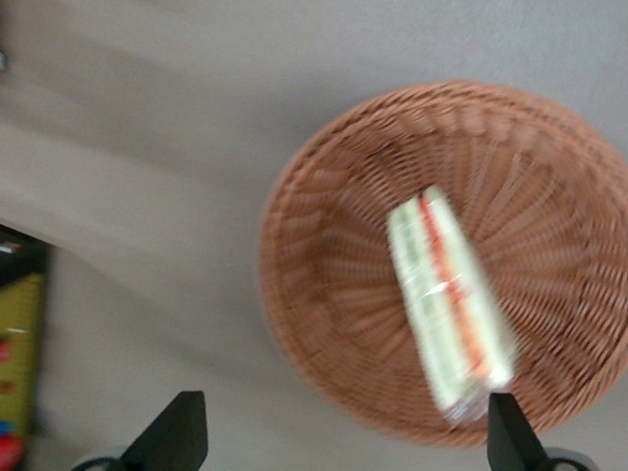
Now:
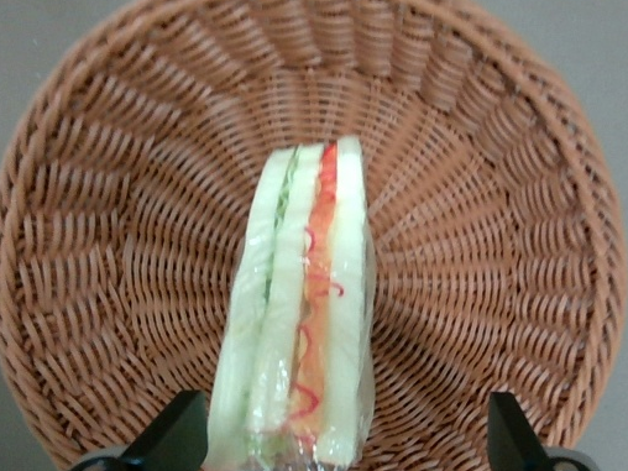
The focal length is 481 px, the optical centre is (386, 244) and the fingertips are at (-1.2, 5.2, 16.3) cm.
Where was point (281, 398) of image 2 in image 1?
[464, 364]
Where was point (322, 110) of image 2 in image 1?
[404, 172]
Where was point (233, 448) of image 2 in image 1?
[451, 393]
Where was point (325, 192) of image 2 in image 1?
[431, 232]
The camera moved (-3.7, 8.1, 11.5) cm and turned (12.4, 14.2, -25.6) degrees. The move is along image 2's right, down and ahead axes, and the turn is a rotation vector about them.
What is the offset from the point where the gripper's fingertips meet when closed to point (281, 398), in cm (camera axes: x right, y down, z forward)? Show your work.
Same point in image 1: (464, 364)
Lens distortion: small
Without the rotation = (464, 364) rotated by (-12.4, -14.2, 25.6) degrees = (259, 478)
Disparity in y = 478 - 398 = 80 px
Pixels from centre = 478 - 244 = 234 px
Depth = (focal length * move down - pixels from centre * move ahead) / disparity = (481 * 8.1 - 234 * 11.5) / 80 = (3896.1 - 2691) / 80 = 1205.1 / 80 = 15.1 cm
Right of the camera = (x - centre x) * depth / focal length = (281 - 386) * 15.1 / 481 = -3.3 cm
Down from the camera = (y - centre y) * depth / focal length = (398 - 244) * 15.1 / 481 = 4.8 cm
Offset = (right, down, depth) - fingertips = (-3.3, 4.8, 15.1) - (-1.2, 5.2, 16.3) = (-2.1, -0.4, -1.2) cm
Between the fingers? maybe
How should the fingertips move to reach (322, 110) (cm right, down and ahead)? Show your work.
Same point in image 1: (404, 172)
Lens distortion: small
Without the rotation = (404, 172) rotated by (-12.4, -14.2, 25.6) degrees = (294, 262)
Disparity in y = 262 - 110 = 152 px
Pixels from centre = 262 - 244 = 18 px
Depth = (focal length * move down - pixels from centre * move ahead) / disparity = (481 * 8.1 - 18 * 11.5) / 152 = (3896.1 - 207) / 152 = 3689.1 / 152 = 24.3 cm
Right of the camera = (x - centre x) * depth / focal length = (322 - 386) * 24.3 / 481 = -3.2 cm
Down from the camera = (y - centre y) * depth / focal length = (110 - 244) * 24.3 / 481 = -6.8 cm
Offset = (right, down, depth) - fingertips = (-3.2, -6.8, 24.3) - (-1.2, 5.2, 16.3) = (-2.0, -12.0, 8.0) cm
Between the fingers? no
